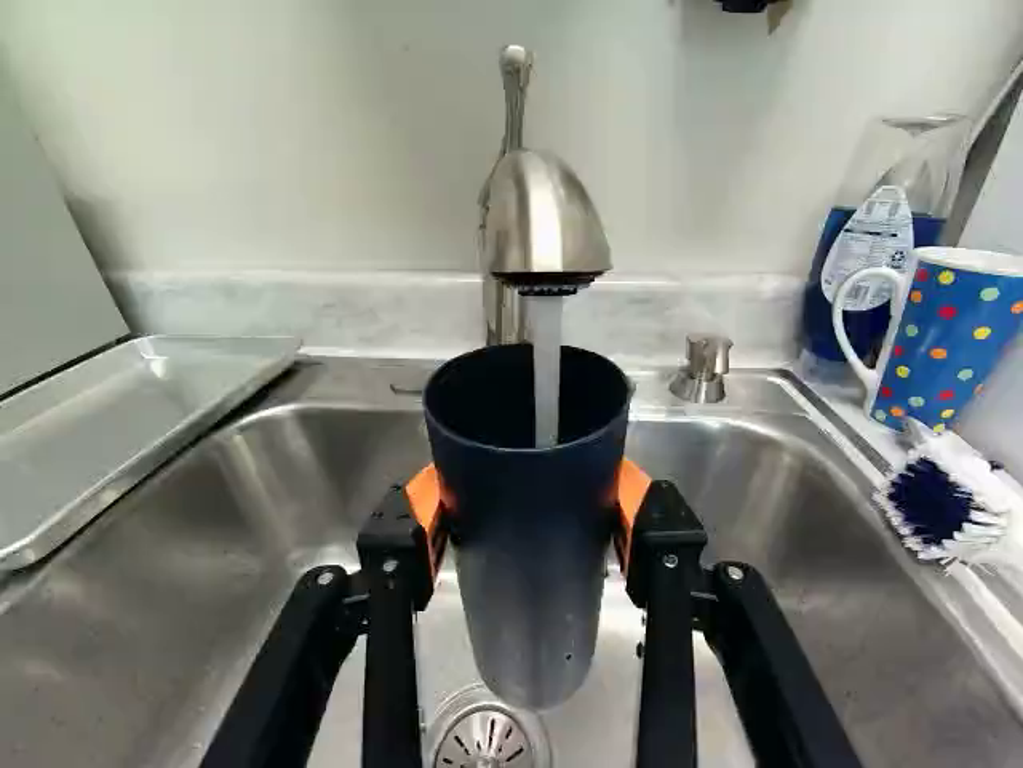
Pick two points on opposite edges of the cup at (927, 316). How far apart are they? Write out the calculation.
Real size ≈ 14.3 cm
Opposite edges: (927, 248), (927, 424)
Apparent size = 424 - 248 = 176 px
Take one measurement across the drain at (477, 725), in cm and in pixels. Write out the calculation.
Real size ≈ 9.8 cm
Opposite edges: (432, 725), (541, 725)
Apparent size = 541 - 432 = 109 px
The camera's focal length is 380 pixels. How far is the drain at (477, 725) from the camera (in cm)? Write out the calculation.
Distance = focal length * real size / apparent size = 380 * 9.8 / 109 = 34.2 cm
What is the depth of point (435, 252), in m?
0.449
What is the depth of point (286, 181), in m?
0.423
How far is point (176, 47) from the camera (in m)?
0.364
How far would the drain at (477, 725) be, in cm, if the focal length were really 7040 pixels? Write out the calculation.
Distance = focal length * real size / apparent size = 7040 * 9.8 / 109 = 633.0 cm
